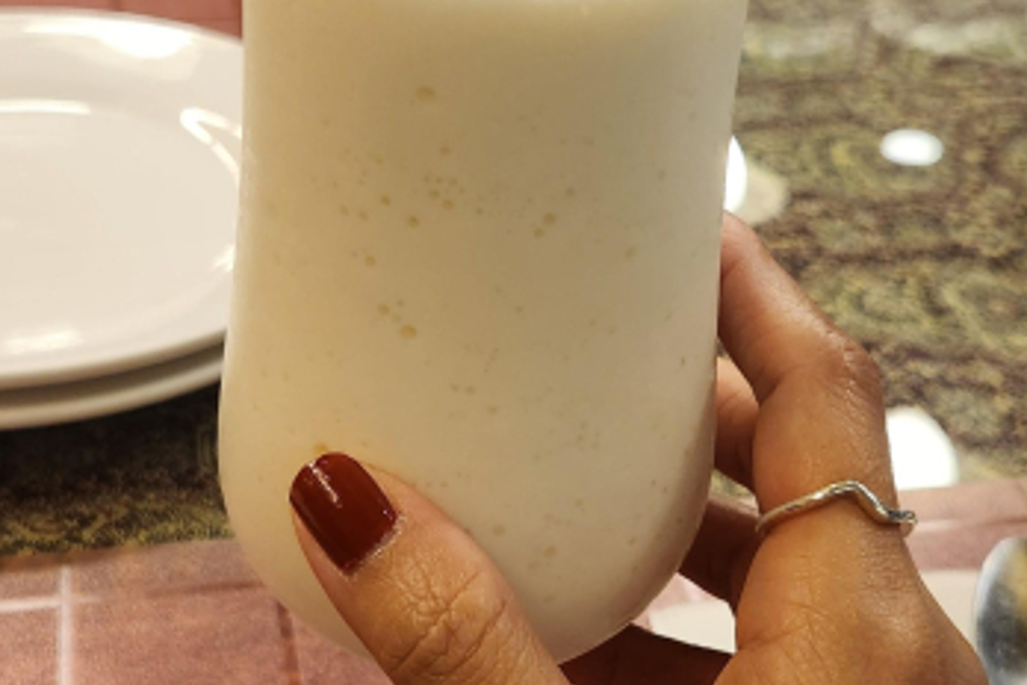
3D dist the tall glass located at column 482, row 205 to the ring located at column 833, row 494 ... 61 millimeters
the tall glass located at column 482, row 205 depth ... 321 millimeters
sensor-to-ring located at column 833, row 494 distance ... 334 millimeters
